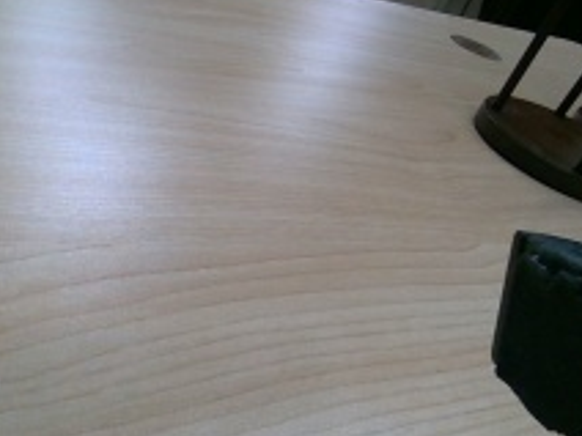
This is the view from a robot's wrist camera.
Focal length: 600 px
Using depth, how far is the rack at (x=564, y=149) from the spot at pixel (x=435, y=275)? About 18 cm
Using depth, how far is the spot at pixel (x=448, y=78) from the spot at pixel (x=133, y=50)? About 25 cm
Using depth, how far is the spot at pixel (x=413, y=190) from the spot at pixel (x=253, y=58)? About 13 cm
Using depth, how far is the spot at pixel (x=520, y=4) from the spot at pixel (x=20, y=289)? About 166 cm
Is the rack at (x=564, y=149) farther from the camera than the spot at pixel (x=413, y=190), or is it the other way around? The rack at (x=564, y=149)
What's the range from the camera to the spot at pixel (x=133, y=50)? About 30 cm
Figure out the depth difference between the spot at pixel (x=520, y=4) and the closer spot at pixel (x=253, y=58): About 125 cm
